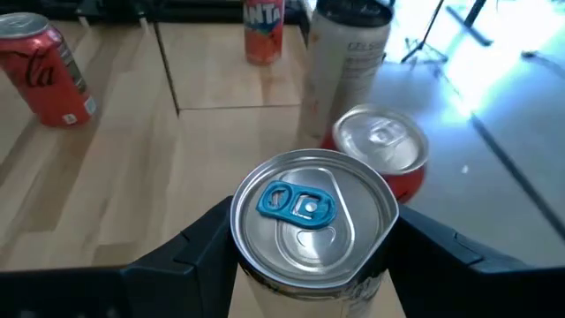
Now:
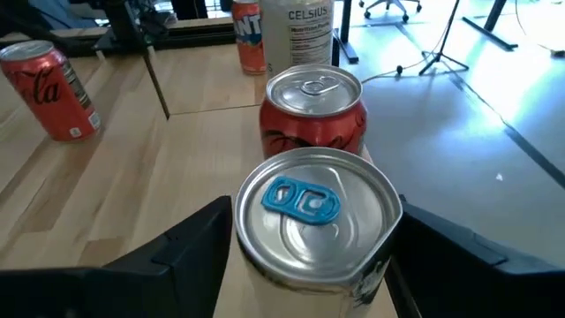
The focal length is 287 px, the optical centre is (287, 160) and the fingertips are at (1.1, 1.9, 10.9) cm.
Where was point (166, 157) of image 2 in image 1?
[182, 157]
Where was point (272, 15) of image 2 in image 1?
[328, 43]
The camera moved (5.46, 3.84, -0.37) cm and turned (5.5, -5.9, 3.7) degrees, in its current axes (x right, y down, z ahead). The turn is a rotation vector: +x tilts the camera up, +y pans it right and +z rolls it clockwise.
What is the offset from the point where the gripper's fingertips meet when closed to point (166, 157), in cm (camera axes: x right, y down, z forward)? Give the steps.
Match in image 1: (182, 157)
Lens distortion: small
With the camera's turn undone = (182, 157) rotated by (-5.5, 5.9, -3.7) degrees = (215, 190)
Disparity in x = 215 - 166 = 49 px
Pixels from centre = 215 - 287 = -72 px
Depth = (focal length × move right - pixels from centre × move ahead) / disparity = (287 × 5.46 - (-72) × (-0.37)) / 49 = (1567.02 - 26.64) / 49 = 1540.38 / 49 = 31.4 cm
Right of the camera = (x - centre x) × depth / focal length = (166 - 287) × 31.4 / 287 = -13.2 cm
Down from the camera = (y - centre y) × depth / focal length = (157 - 160) × 31.4 / 287 = -0.3 cm
From the fingertips = (right, down, depth) - fingertips = (-13.2, -0.3, 31.4) - (1.1, 1.9, 10.9) = (-14.3, -2.2, 20.5) cm
Between the fingers? no
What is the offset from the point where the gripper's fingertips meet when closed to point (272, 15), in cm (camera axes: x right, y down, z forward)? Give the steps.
Match in image 1: (328, 43)
Lens distortion: small
With the camera's turn undone = (328, 43) rotated by (-5.5, 5.9, -3.7) degrees = (350, 69)
Disparity in x = 350 - 272 = 78 px
Pixels from centre = 350 - 287 = 63 px
Depth = (focal length × move right - pixels from centre × move ahead) / disparity = (287 × 5.46 - 63 × (-0.37)) / 78 = (1567.02 - (-23.31)) / 78 = 1590.33 / 78 = 20.4 cm
Right of the camera = (x - centre x) × depth / focal length = (272 - 287) × 20.4 / 287 = -1.1 cm
Down from the camera = (y - centre y) × depth / focal length = (15 - 160) × 20.4 / 287 = -10.3 cm
From the fingertips = (right, down, depth) - fingertips = (-1.1, -10.3, 20.4) - (1.1, 1.9, 10.9) = (-2.2, -12.2, 9.5) cm
Between the fingers? no
